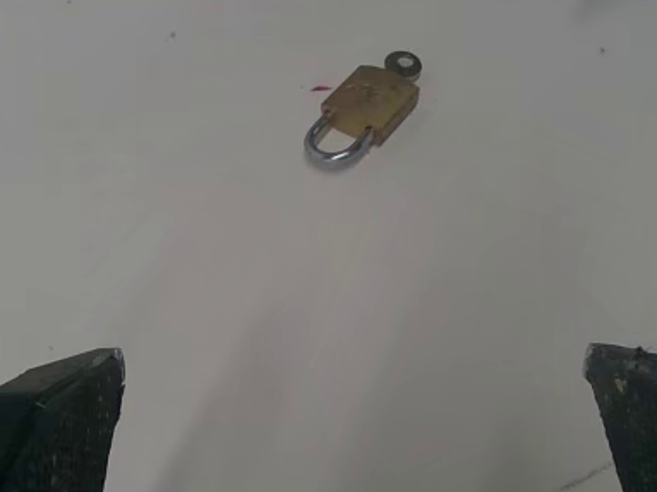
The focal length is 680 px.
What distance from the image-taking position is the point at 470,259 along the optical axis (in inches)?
7.64

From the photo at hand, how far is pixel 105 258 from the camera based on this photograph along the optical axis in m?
0.21

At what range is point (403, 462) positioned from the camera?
0.524 feet

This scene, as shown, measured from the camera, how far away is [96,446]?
8.8 centimetres

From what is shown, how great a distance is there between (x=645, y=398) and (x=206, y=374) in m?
0.12

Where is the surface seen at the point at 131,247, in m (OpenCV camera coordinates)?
(-0.061, 0.001, 0.208)

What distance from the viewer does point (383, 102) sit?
0.23 metres

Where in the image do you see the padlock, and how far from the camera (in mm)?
(366, 105), 224 mm

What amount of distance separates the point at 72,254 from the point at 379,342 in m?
0.10

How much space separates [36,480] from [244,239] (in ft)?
0.47

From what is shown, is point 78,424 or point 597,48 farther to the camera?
point 597,48

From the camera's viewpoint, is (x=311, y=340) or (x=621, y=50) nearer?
(x=311, y=340)

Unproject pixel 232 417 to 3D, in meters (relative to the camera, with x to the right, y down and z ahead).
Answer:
(-0.025, 0.045, 0.172)

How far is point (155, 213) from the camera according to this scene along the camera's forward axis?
0.706ft

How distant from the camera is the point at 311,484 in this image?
6.28 inches

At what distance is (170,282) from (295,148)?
62 millimetres

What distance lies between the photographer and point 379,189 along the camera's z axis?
0.21 m

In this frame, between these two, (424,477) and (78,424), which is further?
(424,477)
